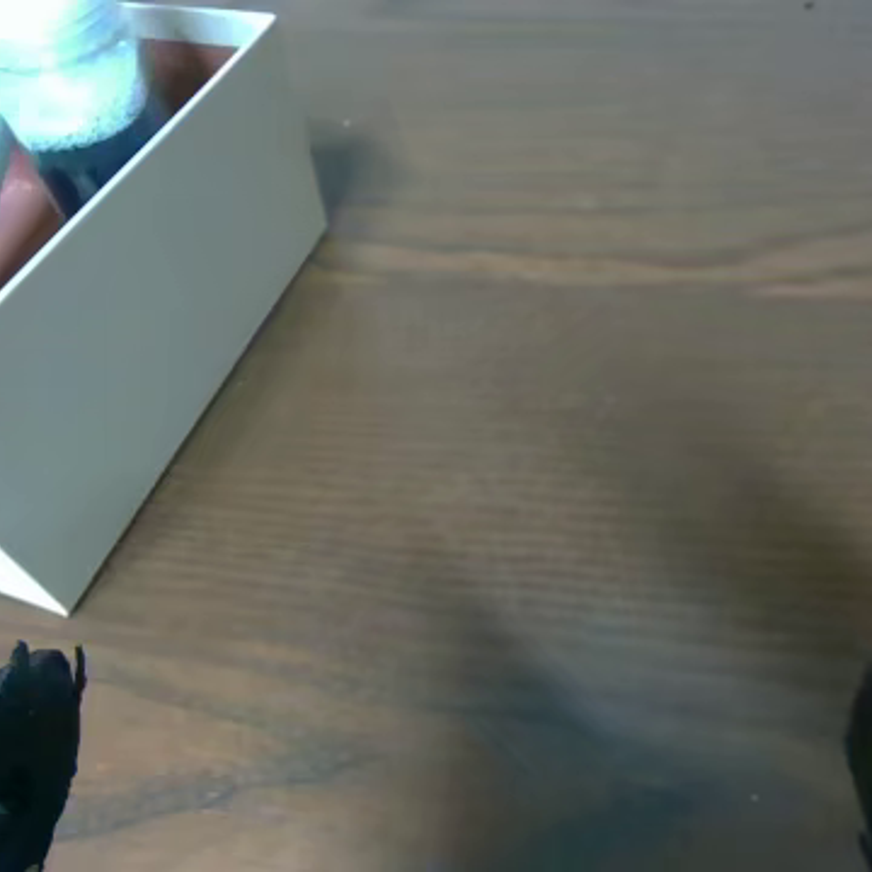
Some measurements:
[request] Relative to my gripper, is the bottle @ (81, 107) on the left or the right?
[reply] left
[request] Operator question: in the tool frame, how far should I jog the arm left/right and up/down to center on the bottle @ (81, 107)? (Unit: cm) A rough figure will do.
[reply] 11 centimetres to the left / 6 centimetres up
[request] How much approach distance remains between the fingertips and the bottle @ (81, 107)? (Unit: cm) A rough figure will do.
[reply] 17 centimetres
